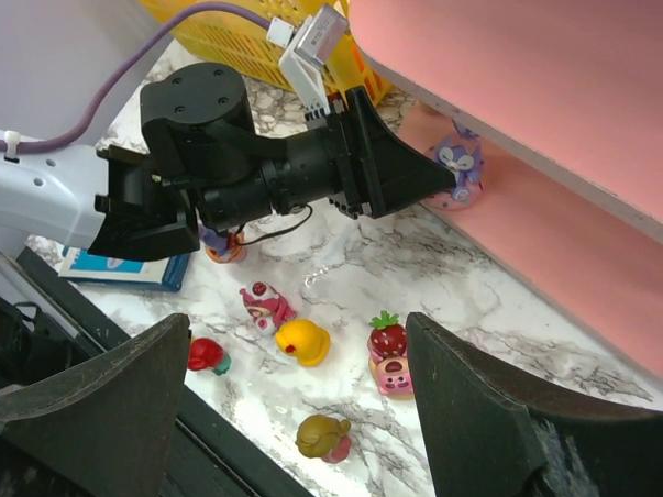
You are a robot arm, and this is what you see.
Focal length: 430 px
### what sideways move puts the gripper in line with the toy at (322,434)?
Right: 13 millimeters.

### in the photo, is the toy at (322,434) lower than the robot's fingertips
Yes.

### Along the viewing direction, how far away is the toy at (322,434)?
Around 344 millimeters.

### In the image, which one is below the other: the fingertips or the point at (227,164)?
The fingertips.

